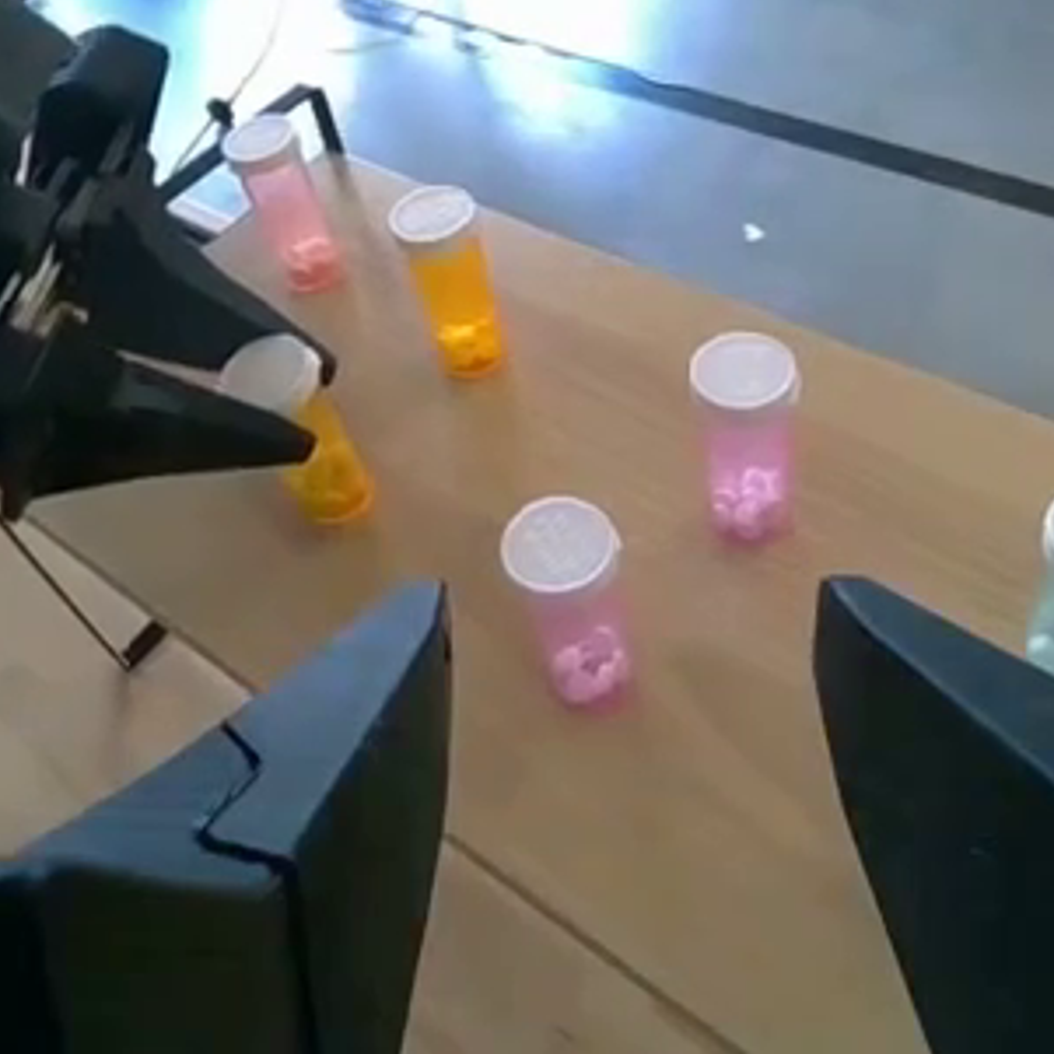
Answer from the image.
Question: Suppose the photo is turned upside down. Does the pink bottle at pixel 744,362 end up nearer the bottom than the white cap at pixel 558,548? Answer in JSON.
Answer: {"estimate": "yes"}

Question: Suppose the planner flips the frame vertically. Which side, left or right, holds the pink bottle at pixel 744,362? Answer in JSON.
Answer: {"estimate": "right"}

